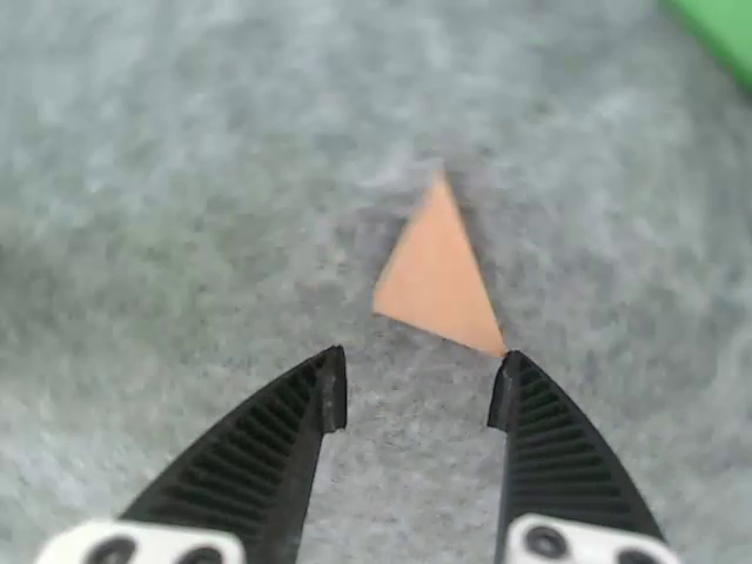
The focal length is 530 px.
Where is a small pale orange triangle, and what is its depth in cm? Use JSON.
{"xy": [437, 276], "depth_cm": 12.5}
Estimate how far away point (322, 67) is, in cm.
11.0
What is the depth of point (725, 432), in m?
0.14
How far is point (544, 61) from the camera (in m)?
0.11
